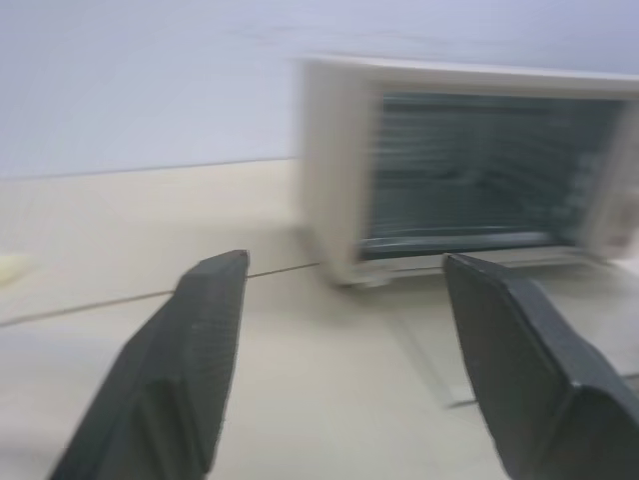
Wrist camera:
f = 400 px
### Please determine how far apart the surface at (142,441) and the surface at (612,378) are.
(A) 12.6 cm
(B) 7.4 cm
B

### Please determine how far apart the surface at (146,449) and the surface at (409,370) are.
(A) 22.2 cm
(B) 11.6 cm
A

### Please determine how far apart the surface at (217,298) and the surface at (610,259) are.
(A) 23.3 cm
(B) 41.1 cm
B

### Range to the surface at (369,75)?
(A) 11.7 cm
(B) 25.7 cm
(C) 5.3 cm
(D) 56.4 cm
B

